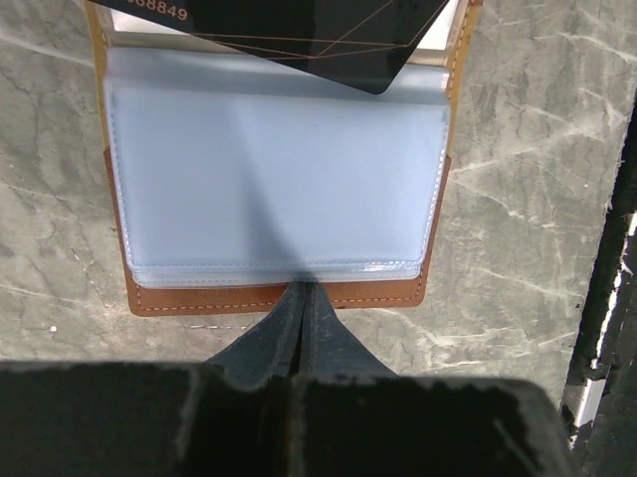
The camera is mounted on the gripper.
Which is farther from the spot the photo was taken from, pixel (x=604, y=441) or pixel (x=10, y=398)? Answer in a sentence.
It would be pixel (x=604, y=441).
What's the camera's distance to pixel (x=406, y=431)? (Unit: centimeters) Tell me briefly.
Approximately 3.0 cm.
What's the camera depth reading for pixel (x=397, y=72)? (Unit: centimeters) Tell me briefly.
Somewhere near 11.5 cm.
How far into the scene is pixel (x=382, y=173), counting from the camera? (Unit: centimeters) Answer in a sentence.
It's about 12.8 cm away.
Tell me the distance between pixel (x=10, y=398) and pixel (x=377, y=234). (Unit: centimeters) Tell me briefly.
About 11.3 cm, straight-line.
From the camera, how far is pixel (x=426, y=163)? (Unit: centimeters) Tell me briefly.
12.9 cm, roughly.
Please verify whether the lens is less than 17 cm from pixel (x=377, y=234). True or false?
true
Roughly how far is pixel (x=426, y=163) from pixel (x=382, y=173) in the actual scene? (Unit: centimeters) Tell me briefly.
Just about 1.4 cm.
